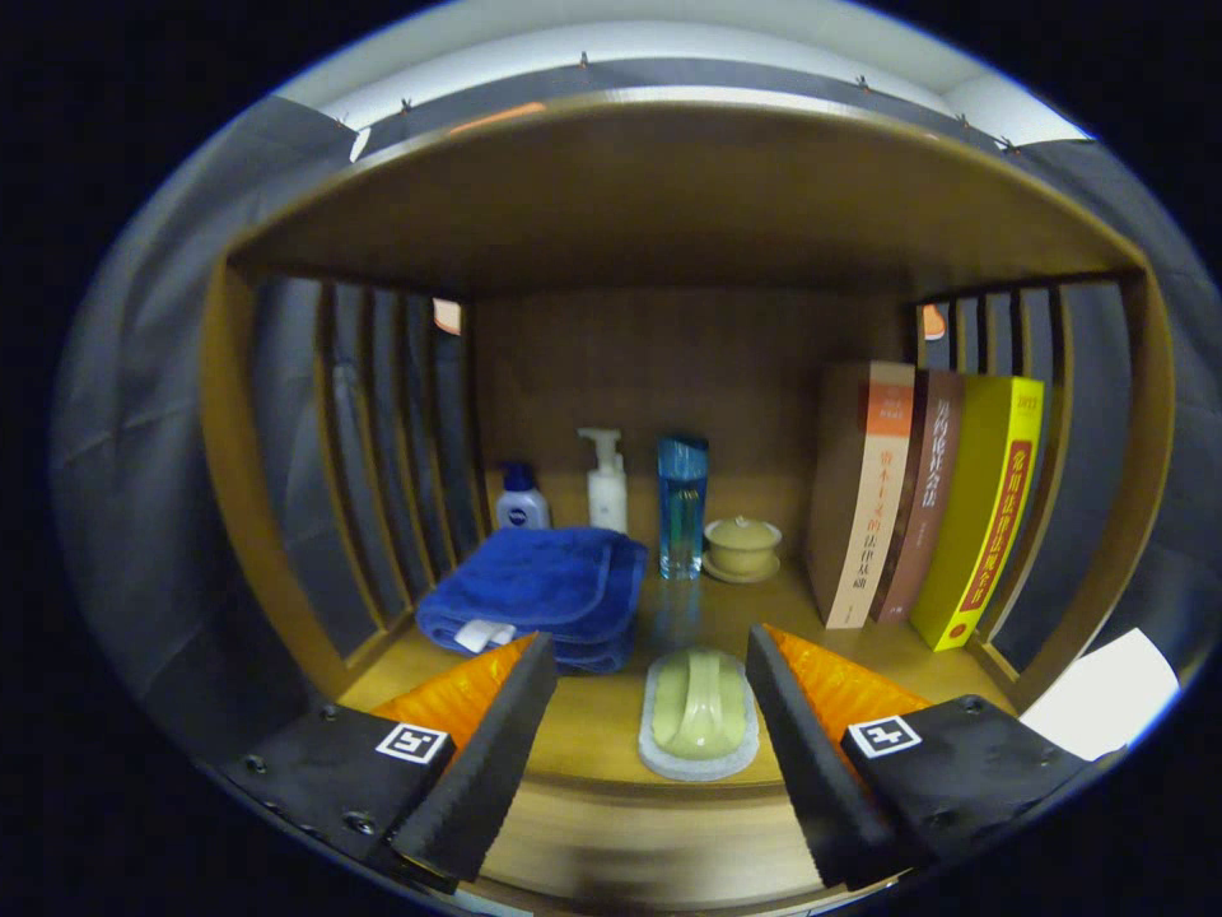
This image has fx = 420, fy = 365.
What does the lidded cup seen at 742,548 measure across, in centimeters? About 7.7 cm.
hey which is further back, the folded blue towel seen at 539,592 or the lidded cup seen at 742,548 The lidded cup.
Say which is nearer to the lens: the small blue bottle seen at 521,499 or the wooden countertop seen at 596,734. The wooden countertop.
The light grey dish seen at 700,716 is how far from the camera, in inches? About 8.1 in.
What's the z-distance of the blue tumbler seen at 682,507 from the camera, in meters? About 0.443 m.
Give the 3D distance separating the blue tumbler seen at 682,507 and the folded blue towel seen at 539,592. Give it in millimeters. About 190 mm.
